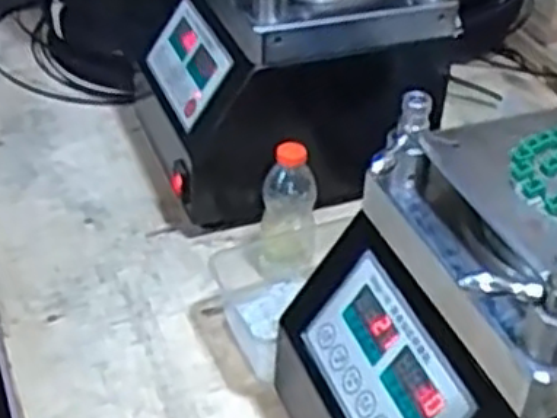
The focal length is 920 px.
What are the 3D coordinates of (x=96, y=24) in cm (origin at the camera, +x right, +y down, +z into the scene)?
(-22.7, -23.3, 115.7)

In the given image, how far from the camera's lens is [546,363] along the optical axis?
51.4 centimetres

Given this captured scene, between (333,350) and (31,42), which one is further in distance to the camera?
(31,42)

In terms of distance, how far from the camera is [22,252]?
937 millimetres

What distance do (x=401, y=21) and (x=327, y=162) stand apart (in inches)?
8.31

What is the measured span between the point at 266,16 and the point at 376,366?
35.6 centimetres

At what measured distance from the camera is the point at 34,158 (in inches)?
41.80

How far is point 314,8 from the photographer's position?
2.866 feet

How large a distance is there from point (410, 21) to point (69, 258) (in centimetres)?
41.1

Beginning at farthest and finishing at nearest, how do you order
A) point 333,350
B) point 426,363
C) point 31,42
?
point 31,42 > point 333,350 > point 426,363

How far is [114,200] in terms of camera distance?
3.327 ft

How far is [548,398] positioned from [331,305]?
200 millimetres

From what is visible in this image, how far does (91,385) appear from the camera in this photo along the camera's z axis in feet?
2.63

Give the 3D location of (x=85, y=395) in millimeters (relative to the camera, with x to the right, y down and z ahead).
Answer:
(-161, 155, 796)

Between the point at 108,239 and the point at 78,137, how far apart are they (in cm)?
19.3

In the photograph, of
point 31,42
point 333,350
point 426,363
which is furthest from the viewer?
point 31,42

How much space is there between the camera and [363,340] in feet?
2.15

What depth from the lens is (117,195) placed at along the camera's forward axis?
3.352 feet

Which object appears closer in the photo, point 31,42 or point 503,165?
point 503,165

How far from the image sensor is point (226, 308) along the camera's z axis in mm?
871

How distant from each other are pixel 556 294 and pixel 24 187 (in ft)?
2.25

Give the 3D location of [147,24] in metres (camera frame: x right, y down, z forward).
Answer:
(-0.158, -0.225, 1.117)
